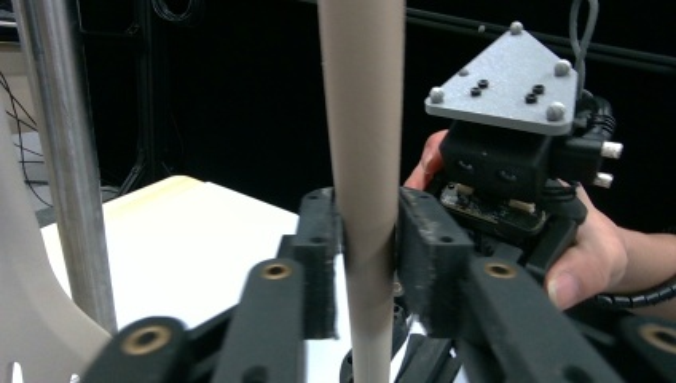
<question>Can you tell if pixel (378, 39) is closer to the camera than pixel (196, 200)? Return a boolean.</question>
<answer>True</answer>
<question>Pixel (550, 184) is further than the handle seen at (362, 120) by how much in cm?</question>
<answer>It's 6.9 centimeters farther away.</answer>
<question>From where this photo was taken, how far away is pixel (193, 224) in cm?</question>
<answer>That's 51.8 centimeters.</answer>
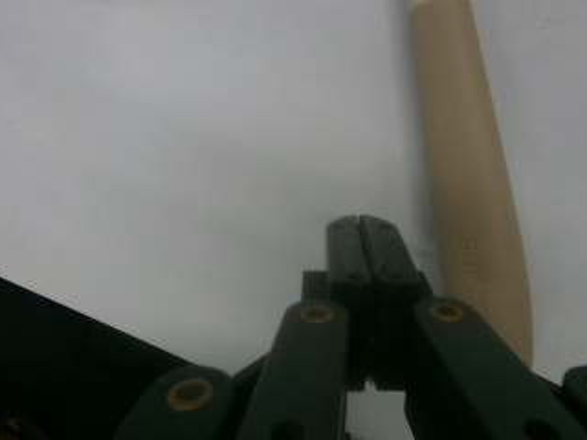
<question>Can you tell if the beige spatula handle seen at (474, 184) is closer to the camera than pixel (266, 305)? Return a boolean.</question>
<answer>True</answer>
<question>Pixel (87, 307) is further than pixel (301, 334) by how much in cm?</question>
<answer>It's 10.3 centimeters farther away.</answer>
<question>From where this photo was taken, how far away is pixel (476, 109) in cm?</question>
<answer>That's 11.9 centimeters.</answer>
